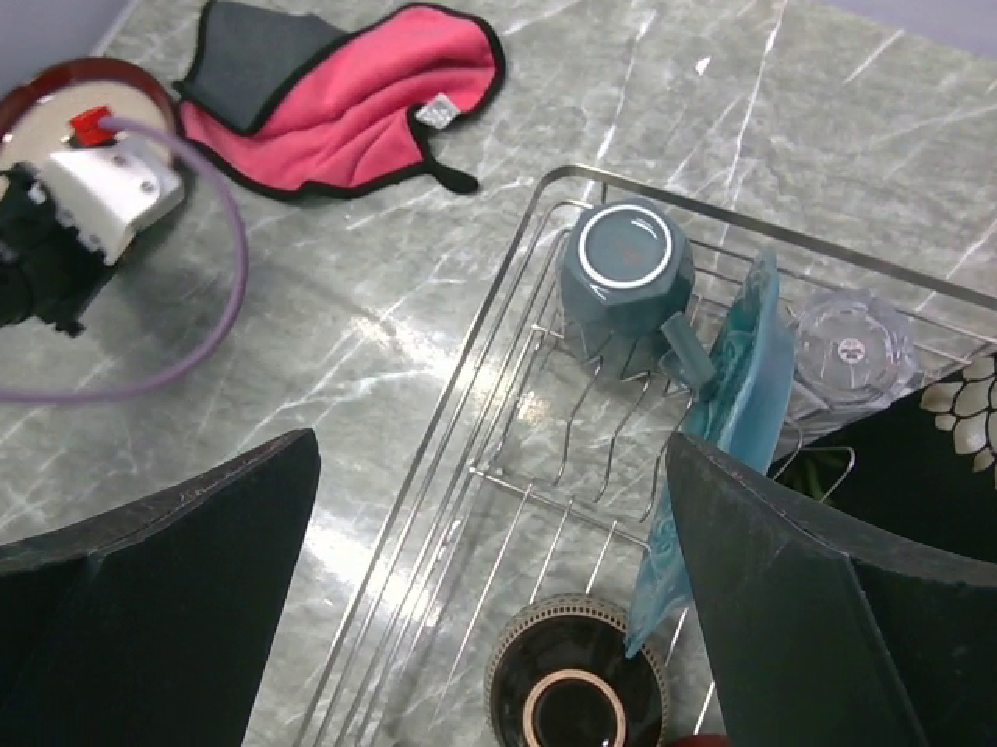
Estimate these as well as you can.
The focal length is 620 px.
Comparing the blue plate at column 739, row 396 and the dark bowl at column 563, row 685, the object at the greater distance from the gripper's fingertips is the dark bowl.
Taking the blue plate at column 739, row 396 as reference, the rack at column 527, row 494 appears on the left side in the photo.
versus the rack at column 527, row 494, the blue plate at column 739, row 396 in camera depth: closer
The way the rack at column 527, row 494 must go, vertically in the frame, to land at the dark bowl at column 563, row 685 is down.
